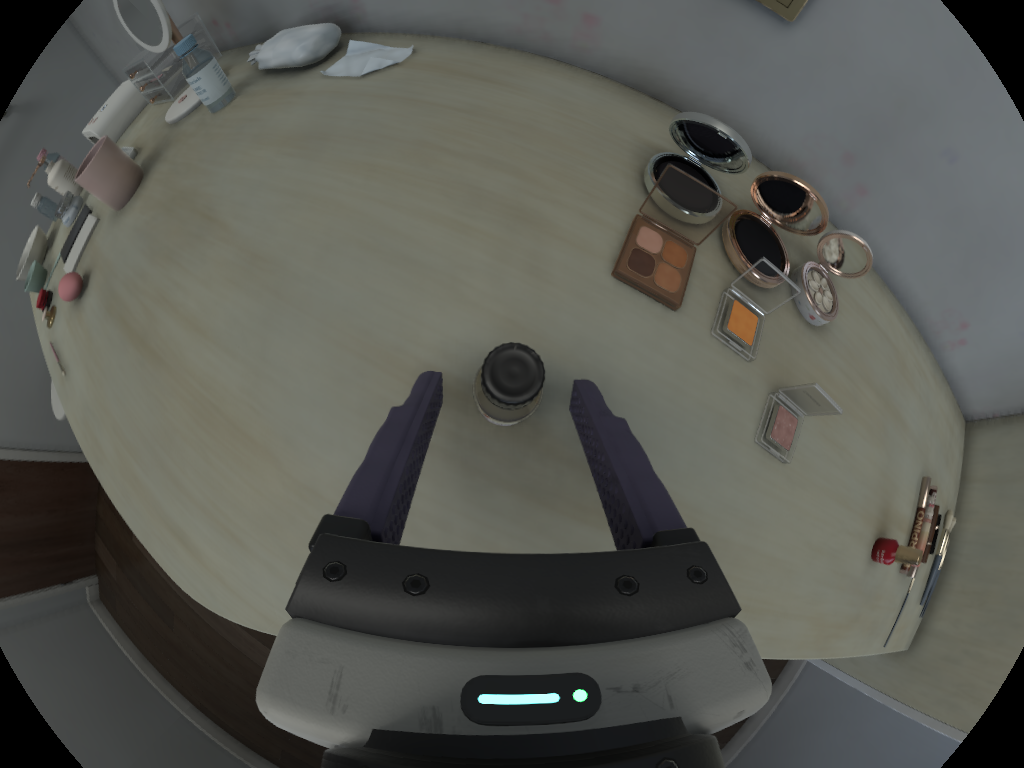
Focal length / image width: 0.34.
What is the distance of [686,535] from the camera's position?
0.241 feet

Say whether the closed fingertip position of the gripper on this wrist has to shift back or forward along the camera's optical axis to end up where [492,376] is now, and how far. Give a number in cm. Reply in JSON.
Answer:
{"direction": "back", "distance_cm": 5.0}

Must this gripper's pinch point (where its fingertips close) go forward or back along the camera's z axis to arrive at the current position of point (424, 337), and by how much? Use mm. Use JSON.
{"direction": "forward", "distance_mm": 36}

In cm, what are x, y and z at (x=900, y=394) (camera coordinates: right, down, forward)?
(47.5, 1.3, 23.0)

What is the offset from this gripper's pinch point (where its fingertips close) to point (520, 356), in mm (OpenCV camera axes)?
(5, -13, -48)

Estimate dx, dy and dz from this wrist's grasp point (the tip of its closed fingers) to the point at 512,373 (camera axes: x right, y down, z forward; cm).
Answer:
(0.2, -0.7, -4.9)

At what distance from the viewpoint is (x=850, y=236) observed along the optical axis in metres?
0.167

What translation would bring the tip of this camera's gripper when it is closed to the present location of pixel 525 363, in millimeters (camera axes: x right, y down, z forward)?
(7, -10, -48)

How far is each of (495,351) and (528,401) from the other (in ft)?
0.068

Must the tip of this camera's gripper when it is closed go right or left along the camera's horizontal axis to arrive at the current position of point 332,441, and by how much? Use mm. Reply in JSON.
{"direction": "left", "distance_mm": 108}

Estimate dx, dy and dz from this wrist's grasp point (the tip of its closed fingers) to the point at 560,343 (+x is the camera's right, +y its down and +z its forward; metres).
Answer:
(0.032, -0.028, 0.040)

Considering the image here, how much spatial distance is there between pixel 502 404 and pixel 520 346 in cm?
2.1

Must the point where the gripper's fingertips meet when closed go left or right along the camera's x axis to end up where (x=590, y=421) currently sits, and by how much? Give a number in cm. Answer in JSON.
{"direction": "right", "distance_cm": 3.3}

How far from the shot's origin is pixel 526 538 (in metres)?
0.190

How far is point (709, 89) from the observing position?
21.2 cm

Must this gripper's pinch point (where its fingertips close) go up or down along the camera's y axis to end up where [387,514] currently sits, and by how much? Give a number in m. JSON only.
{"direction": "down", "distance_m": 0.029}

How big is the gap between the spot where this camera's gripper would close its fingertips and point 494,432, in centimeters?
4.0

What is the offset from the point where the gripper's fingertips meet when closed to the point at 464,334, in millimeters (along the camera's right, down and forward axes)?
(-26, -33, 37)

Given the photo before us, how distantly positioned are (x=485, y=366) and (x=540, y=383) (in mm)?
20

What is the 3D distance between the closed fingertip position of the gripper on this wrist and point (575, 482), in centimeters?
7.3
